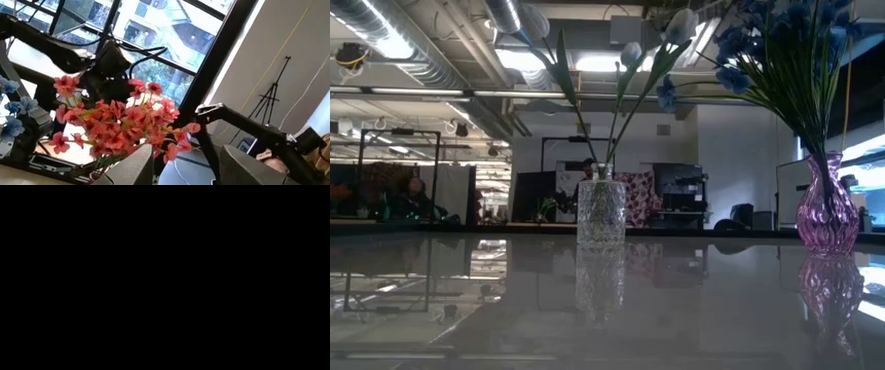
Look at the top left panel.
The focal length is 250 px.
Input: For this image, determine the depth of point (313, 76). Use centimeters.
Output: 293.1 centimeters.
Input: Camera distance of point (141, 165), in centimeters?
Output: 8.3 centimeters.
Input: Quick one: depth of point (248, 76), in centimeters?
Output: 299.9 centimeters.
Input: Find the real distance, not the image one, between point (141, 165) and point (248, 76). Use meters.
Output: 3.086 meters.
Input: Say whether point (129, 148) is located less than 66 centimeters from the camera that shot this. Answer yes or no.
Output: Yes.
